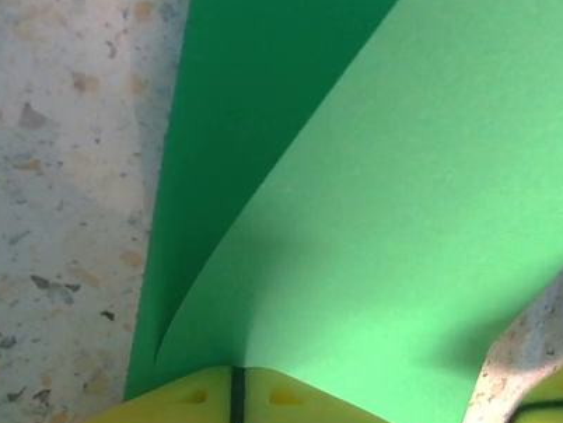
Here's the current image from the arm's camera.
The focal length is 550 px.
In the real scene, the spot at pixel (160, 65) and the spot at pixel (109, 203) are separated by 2 cm, point to point.
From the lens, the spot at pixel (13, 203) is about 6 cm away.
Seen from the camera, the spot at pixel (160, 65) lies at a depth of 7 cm.
